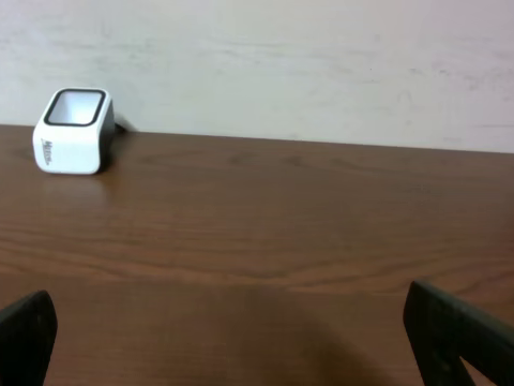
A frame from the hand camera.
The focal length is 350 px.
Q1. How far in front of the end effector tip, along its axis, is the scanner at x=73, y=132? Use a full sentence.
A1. The forward distance from the fingertips along the tool axis to the scanner at x=73, y=132 is 14.6 inches.

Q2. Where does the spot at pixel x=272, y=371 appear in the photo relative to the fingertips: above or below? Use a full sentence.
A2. The spot at pixel x=272, y=371 appears below the fingertips in the photo.

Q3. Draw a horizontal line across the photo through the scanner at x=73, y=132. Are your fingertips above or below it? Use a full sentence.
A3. The fingertips appear below the scanner at x=73, y=132 in the photo.

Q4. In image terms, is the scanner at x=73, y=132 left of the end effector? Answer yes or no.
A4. Yes

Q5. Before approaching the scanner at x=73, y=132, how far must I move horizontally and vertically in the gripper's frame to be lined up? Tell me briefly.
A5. Move 7.8 inches left and 1.8 inches down.

